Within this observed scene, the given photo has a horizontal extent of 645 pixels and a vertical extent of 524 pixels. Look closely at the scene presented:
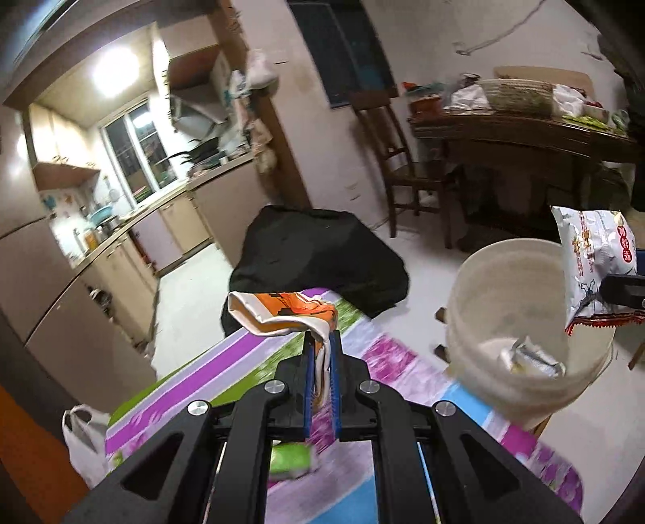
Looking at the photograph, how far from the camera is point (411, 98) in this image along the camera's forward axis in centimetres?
149.4

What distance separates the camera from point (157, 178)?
274.7 cm

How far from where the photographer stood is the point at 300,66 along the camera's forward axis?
42.04 inches

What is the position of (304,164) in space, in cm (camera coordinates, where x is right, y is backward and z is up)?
(-9.2, -131.1, 61.9)

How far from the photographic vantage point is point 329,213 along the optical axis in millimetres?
1362

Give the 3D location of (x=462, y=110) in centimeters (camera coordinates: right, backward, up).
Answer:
(57.9, -72.5, 66.9)

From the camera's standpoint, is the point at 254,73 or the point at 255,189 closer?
the point at 254,73

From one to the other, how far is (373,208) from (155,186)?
117.69 inches

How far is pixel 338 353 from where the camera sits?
99 mm

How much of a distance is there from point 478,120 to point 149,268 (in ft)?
10.602

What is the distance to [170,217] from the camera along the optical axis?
253.6 centimetres

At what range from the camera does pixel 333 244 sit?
1.132 m

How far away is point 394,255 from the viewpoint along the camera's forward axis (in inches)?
50.17

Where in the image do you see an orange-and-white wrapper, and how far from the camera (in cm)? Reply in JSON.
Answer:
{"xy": [282, 315], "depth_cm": 11.9}

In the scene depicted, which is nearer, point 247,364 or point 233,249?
point 247,364

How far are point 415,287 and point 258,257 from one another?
801 millimetres

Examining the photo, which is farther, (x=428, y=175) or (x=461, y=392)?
(x=428, y=175)

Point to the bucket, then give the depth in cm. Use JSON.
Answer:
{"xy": [475, 290], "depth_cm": 30.2}

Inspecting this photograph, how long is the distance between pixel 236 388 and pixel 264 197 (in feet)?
4.643
